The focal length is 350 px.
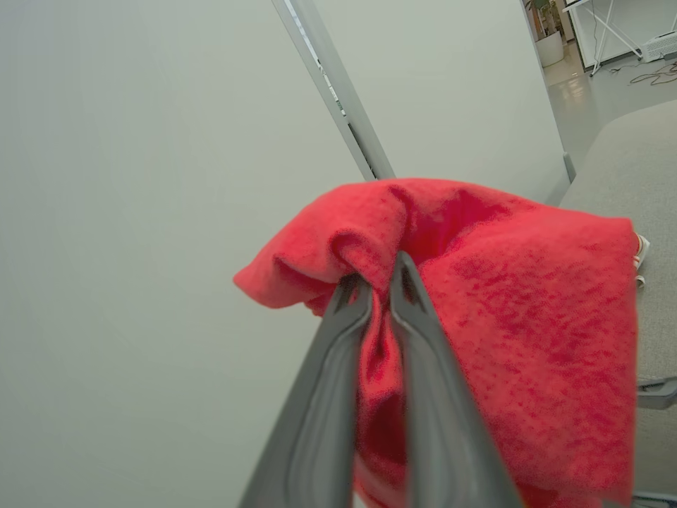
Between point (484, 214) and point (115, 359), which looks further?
point (115, 359)

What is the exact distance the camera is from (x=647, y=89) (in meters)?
2.110

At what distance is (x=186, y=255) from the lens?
0.500 m

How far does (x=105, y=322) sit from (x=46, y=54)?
0.321 meters

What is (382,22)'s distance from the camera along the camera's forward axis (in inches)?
28.29

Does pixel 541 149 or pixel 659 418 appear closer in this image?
pixel 659 418

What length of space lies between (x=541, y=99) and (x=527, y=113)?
0.424 ft

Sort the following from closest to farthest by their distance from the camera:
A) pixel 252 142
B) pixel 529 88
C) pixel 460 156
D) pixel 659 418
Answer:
pixel 659 418, pixel 252 142, pixel 460 156, pixel 529 88

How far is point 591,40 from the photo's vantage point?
114.52 inches

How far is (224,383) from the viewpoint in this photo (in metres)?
0.535

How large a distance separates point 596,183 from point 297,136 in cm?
69.7

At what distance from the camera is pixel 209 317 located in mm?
520

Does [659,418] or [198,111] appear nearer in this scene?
[659,418]

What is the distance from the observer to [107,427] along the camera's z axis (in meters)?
0.446

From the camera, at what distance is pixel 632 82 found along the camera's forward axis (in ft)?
7.783

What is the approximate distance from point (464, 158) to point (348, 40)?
1.428ft

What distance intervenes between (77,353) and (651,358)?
0.696 m

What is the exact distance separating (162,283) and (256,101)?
0.313 meters

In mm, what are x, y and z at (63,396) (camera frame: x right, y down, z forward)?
(-321, 167, 419)

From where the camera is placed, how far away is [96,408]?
0.439m

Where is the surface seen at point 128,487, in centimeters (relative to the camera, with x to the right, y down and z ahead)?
(-27.1, 30.3, 46.0)

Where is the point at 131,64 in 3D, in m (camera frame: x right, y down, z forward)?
(-0.268, -0.246, 0.450)

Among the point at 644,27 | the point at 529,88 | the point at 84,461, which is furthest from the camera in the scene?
the point at 644,27
